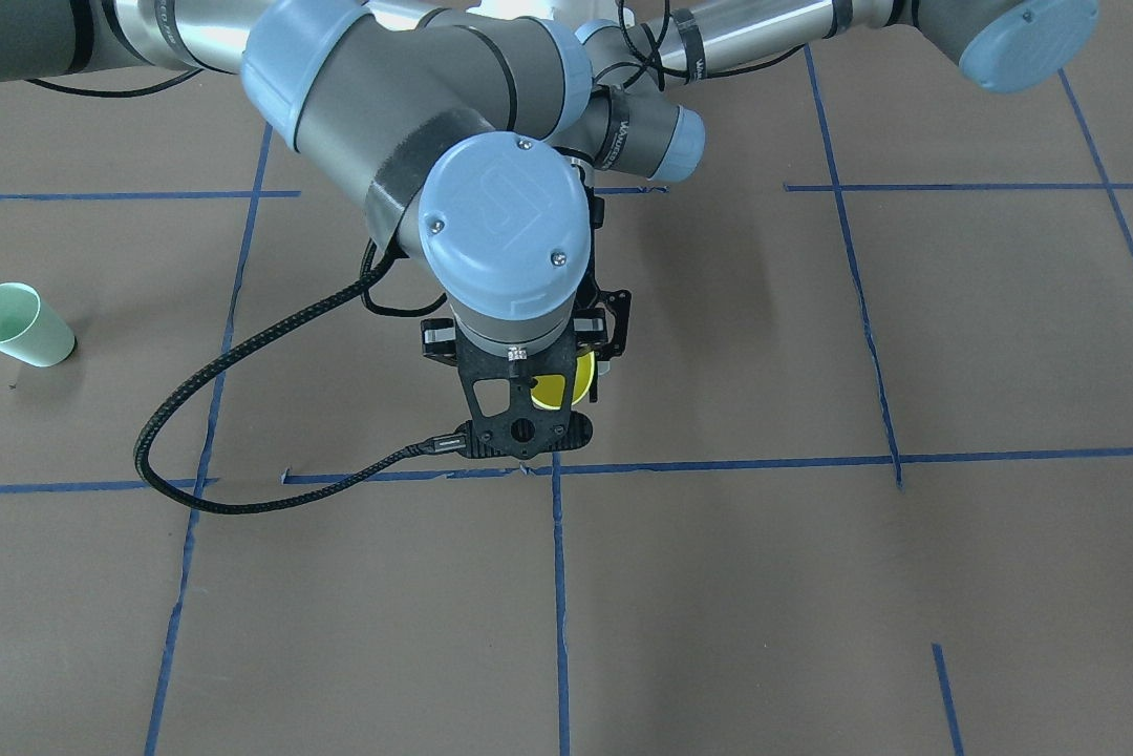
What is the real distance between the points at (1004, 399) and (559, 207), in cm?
77.8
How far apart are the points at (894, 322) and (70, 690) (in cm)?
100.6
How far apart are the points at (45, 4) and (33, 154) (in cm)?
59.6
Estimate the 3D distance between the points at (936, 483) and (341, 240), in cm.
80.1
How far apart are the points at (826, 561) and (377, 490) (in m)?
0.508
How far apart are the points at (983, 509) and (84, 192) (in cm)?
120.7
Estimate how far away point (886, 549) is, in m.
0.815
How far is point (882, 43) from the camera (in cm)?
113.9
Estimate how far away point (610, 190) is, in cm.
100.4
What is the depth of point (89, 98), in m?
1.025
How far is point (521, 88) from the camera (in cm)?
42.3
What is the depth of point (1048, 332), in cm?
93.4
